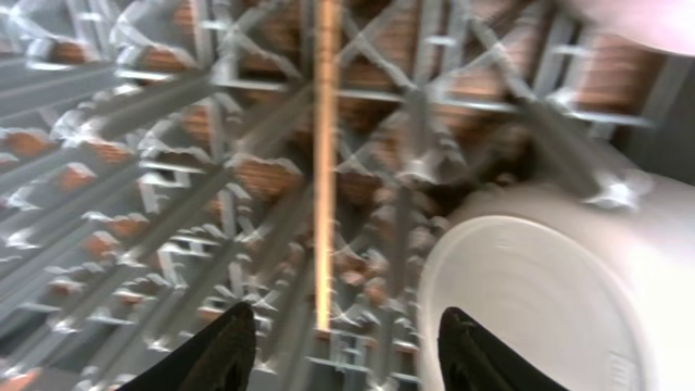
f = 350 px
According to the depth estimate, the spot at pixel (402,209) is nineteen centimetres from the camera.
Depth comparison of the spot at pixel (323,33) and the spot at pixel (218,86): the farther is the spot at pixel (218,86).
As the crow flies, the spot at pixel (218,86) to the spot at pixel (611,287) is eighteen centimetres.
